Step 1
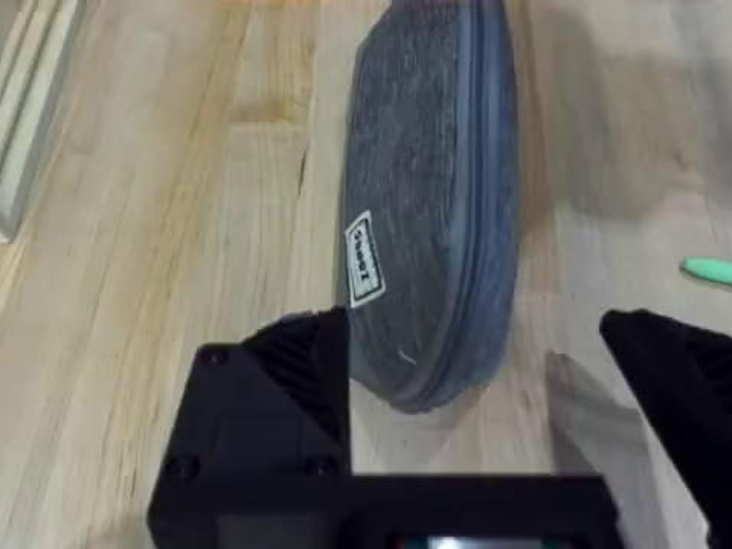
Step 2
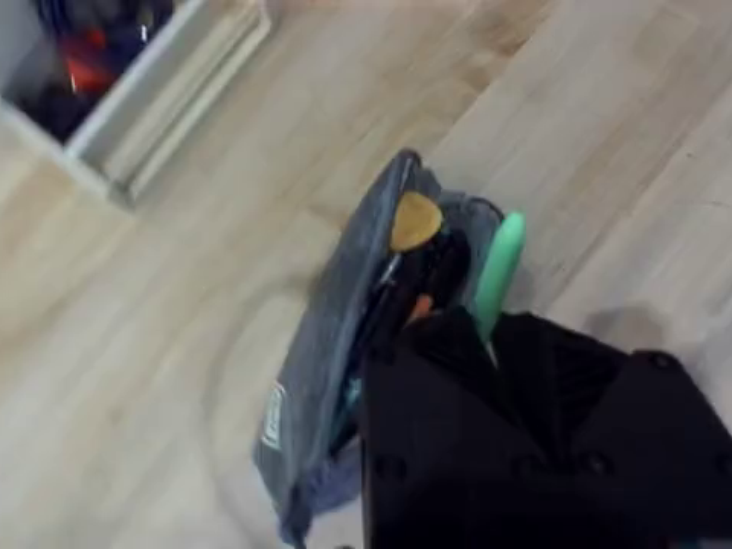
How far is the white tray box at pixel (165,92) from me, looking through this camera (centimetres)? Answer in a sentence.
The distance between the lens and the white tray box at pixel (165,92) is 40.3cm.
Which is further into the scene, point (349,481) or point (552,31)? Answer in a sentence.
Between point (349,481) and point (552,31), the more distant from the lens is point (552,31).
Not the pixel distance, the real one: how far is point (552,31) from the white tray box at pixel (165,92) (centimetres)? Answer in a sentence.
The Euclidean distance from point (552,31) to the white tray box at pixel (165,92) measures 29.2cm.
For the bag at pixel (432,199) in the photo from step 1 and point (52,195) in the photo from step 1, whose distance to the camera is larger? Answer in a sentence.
Of the pair the bag at pixel (432,199) in the photo from step 1 and point (52,195) in the photo from step 1, the one farther out is point (52,195) in the photo from step 1.
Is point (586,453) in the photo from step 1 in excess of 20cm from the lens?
Yes.
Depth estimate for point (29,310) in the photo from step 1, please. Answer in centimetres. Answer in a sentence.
In camera coordinates, point (29,310) in the photo from step 1 has a depth of 26.5cm.
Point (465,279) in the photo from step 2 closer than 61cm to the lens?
Yes.
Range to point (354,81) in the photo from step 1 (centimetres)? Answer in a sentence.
Point (354,81) in the photo from step 1 lies at roughly 32.0cm from the camera.
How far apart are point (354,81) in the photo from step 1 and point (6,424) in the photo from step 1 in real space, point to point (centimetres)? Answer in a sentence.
As the crow flies, point (354,81) in the photo from step 1 to point (6,424) in the photo from step 1 is 24.7cm.
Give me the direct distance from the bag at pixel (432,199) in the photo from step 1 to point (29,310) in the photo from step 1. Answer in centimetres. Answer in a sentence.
From the bag at pixel (432,199) in the photo from step 1 to point (29,310) in the photo from step 1 it is 20.3cm.
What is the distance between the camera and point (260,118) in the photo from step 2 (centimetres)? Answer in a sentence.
Point (260,118) in the photo from step 2 has a depth from the camera of 41.9cm.
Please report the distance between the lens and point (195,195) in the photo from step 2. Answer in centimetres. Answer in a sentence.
The distance from the camera to point (195,195) in the photo from step 2 is 41.2cm.
